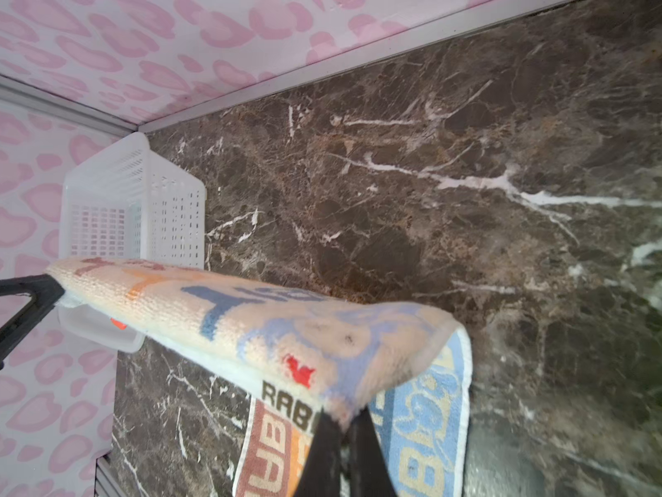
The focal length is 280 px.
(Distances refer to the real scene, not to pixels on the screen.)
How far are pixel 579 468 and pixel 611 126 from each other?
0.23 metres

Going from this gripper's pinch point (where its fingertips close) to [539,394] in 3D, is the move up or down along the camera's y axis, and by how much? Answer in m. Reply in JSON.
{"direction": "down", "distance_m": 0.052}

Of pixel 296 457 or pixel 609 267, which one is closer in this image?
pixel 609 267

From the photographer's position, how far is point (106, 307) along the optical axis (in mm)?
167

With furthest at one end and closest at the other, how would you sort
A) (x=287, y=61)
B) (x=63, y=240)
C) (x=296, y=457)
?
(x=63, y=240) → (x=287, y=61) → (x=296, y=457)

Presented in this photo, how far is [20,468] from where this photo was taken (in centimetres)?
58.6

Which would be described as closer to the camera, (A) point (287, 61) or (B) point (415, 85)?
(B) point (415, 85)

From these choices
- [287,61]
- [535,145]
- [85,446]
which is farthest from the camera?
[85,446]

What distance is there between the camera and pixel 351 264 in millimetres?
300

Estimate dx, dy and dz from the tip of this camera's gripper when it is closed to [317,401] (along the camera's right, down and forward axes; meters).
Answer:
(-0.007, -0.008, -0.011)

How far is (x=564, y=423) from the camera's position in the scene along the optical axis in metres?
0.19

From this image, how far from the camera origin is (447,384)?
0.774 feet

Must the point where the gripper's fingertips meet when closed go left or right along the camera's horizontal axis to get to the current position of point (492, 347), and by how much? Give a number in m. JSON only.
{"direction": "right", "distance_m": 0.128}

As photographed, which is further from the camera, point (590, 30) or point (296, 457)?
point (296, 457)

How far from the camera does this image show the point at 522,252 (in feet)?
0.69

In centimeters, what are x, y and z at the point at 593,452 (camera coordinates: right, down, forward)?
(18.1, 13.2, 18.3)

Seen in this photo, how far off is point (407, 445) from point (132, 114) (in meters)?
0.75

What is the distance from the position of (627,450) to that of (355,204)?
0.27m

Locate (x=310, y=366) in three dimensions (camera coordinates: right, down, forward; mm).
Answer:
(-6, 35, 88)

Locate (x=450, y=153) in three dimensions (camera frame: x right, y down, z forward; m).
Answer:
(0.107, -0.080, 0.245)

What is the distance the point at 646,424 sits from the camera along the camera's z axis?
169mm

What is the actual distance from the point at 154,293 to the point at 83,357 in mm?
718

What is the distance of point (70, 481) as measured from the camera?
652 millimetres

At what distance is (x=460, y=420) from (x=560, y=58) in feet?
0.91

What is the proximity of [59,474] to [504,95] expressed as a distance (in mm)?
1025

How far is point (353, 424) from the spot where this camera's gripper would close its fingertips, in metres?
0.02

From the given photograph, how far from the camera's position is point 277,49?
0.35 m
